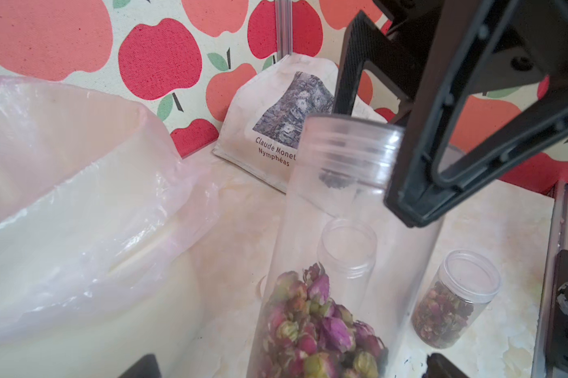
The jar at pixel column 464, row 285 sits 27.2 cm from the camera.
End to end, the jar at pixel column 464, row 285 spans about 12.6 cm.
